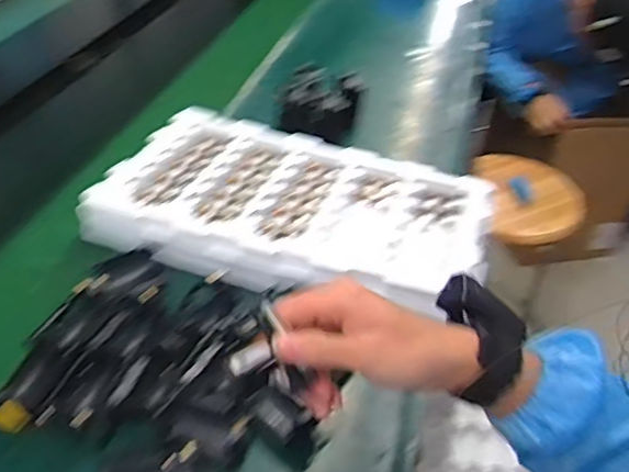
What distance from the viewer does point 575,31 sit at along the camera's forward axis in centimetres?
144.3

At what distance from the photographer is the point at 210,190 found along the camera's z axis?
73.0 cm

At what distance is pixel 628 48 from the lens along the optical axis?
1.35 m

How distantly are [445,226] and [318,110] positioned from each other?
27.5cm

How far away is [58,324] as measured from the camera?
56.7 cm

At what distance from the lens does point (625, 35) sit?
1.32 meters

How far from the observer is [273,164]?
811 mm

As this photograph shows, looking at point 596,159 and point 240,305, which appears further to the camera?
point 596,159

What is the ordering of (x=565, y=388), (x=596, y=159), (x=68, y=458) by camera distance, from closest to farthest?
1. (x=565, y=388)
2. (x=68, y=458)
3. (x=596, y=159)

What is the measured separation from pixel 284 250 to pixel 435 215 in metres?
0.20

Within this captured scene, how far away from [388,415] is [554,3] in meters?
1.22

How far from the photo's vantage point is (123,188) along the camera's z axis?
71.7 cm

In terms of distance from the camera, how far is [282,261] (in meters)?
0.64

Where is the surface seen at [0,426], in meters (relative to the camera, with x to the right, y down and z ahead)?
(-0.255, 0.155, 0.510)

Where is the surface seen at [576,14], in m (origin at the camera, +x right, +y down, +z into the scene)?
(0.590, -0.498, 1.400)

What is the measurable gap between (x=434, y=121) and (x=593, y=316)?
2.877ft

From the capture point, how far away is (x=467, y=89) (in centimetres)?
103.9

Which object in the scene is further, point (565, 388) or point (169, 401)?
point (169, 401)

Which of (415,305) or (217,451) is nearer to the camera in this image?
(217,451)

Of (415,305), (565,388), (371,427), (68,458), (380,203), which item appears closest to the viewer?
(565,388)

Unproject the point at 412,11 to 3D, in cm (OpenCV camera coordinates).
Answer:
(21.0, -48.2, 134.0)

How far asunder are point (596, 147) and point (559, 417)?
142.9 centimetres

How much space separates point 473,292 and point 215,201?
1.149ft
